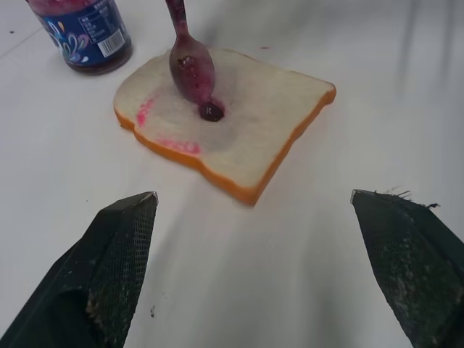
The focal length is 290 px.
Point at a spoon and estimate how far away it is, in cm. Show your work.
Position in the image: (191, 61)
Edge pixels: (170, 66), (210, 56)
Apparent span = √((210 − 170)² + (66 − 56)²) = 41 px
Real span ≈ 2.5 cm
Depth = focal length × real span ÷ apparent span = 290 × 2.5 ÷ 41 = 17.7 cm
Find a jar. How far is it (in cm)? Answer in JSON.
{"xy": [88, 30], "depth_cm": 20.6}
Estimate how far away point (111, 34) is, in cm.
21.8
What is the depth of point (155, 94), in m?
0.20
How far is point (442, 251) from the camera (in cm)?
6.2
